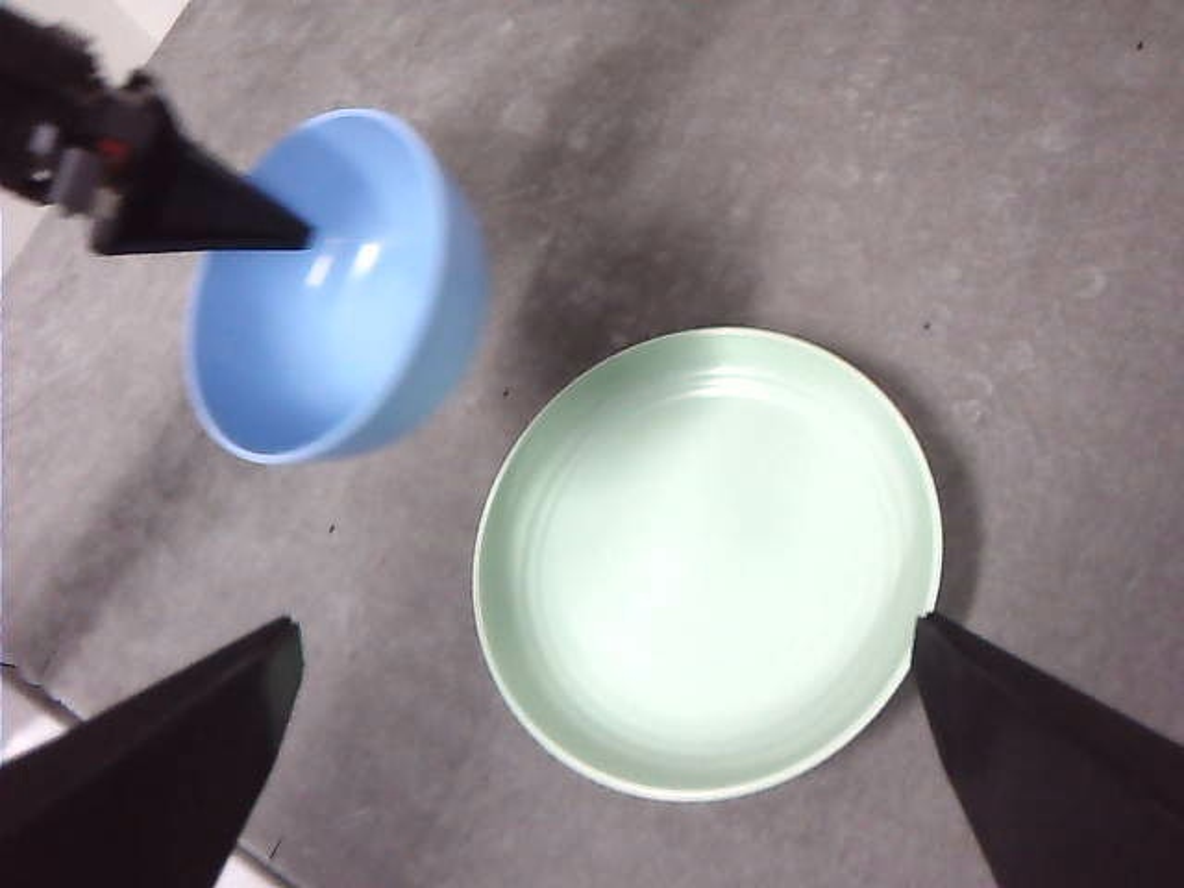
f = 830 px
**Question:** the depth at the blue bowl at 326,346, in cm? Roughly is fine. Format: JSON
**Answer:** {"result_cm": 37}

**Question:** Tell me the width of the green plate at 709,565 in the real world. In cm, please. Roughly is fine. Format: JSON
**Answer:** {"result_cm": 19}

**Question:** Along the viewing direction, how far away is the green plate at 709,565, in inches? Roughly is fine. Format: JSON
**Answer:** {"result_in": 14}

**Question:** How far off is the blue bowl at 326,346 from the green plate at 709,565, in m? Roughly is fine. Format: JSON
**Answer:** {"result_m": 0.19}

